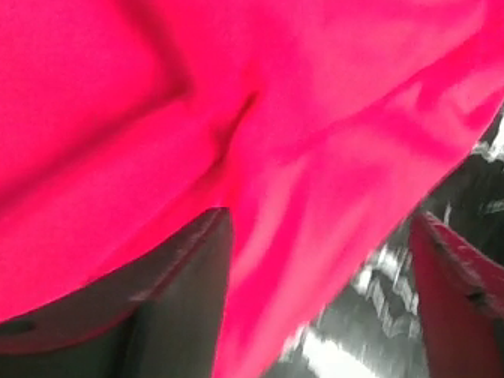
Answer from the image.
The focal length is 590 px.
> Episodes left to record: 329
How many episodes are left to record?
There are 329 episodes left to record.
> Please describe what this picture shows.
A close-up, blurry view of a bright pinkish-red cloth with folds, lying on a dark, shiny surface, with dark gripper fingers at the bottom and right edges.
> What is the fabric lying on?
A dark, shiny surface.
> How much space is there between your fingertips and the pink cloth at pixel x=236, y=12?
About 10 centimeters
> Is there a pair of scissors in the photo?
No, there are no scissors in view.
